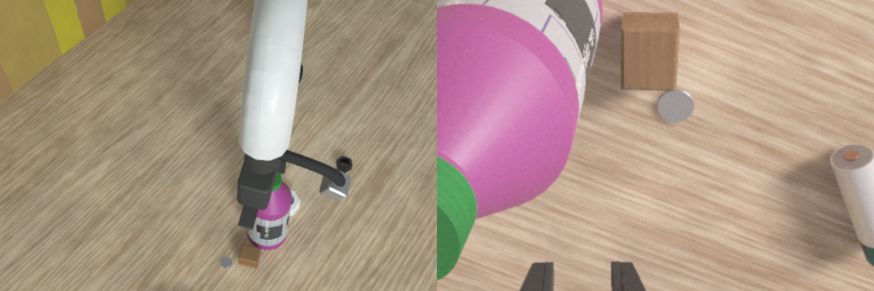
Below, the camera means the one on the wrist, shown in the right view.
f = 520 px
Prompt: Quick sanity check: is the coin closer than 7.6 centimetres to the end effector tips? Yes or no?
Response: no

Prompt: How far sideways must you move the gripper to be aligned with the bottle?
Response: Should be 2.9 centimetres to the left.

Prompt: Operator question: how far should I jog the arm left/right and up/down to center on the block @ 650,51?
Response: Approximately 3.1 centimetres to the right and 0.9 centimetres up.

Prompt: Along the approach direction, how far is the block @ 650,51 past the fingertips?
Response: The block @ 650,51: 12.7 centimetres.

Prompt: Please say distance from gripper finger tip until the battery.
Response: The fingertips are 20.2 centimetres from the battery.

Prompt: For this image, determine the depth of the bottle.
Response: That's 13.2 centimetres.

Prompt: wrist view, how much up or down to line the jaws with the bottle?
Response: Shift 2.9 centimetres up to line up.

